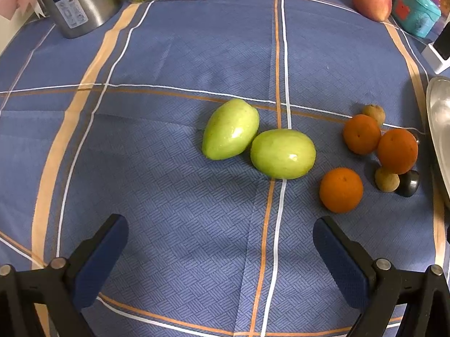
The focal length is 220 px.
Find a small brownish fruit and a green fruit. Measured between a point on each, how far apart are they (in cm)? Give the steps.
Small brownish fruit: at (386, 180), depth ≈ 15.8 cm
Green fruit: at (280, 153), depth ≈ 15.7 cm
Offset across the image ≈ 11.1 cm
Depth offset = 15.8 − 15.7 = 0.1 cm
Straight-line distance = √(offset across the image² + depth offset²) = √(11.1² + 0.1²) = 11.1 cm
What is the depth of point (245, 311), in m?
0.140
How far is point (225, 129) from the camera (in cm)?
16.6
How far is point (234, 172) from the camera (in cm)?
18.4
